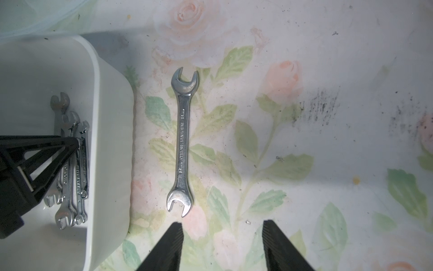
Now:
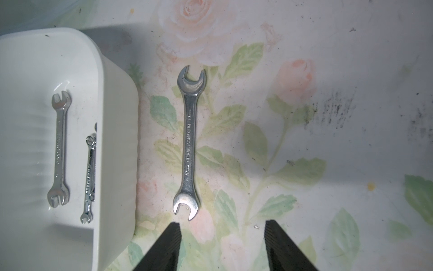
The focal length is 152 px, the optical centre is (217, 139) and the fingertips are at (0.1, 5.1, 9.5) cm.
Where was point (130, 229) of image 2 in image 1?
[124, 227]
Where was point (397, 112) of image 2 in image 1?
[379, 109]
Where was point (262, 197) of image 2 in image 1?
[253, 193]
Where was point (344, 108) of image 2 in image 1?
[329, 106]
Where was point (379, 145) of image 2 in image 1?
[363, 141]
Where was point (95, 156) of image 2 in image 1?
[91, 156]
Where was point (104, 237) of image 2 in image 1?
[98, 236]
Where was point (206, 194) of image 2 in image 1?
[199, 191]
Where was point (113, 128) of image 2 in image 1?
[108, 126]
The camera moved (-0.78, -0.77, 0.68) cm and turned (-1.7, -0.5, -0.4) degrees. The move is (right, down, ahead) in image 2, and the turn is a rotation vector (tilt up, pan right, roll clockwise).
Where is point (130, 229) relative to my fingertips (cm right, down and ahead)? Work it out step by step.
Match in image 1: (124, 227)
Lens distortion: small
With the camera's turn undone = (124, 227) rotated by (1.7, 0.5, 0.4) degrees = (127, 220)
Disparity in y = 220 - 229 = -9 px, too small to triangulate
Depth by eye ≈ 18.3 cm
Right of the camera ≈ -10.5 cm
Down from the camera ≈ 10.1 cm
From the fingertips = (right, down, depth) - fingertips = (-10.5, 10.1, 18.3) - (0.1, 5.1, 9.5) = (-10.6, 5.0, 8.8) cm
Is that point where the fingertips would close? no
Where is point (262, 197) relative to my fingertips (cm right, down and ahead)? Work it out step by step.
Match in image 1: (253, 193)
Lens distortion: small
With the camera's turn undone = (253, 193) rotated by (1.7, 0.5, 0.4) degrees = (254, 188)
Disparity in y = 188 - 197 = -9 px, too small to triangulate
Depth by eye ≈ 17.4 cm
Right of the camera ≈ 5.1 cm
Down from the camera ≈ 6.3 cm
From the fingertips = (right, down, depth) - fingertips = (5.1, 6.3, 17.4) - (0.1, 5.1, 9.5) = (5.0, 1.2, 7.9) cm
Is that point where the fingertips would close? no
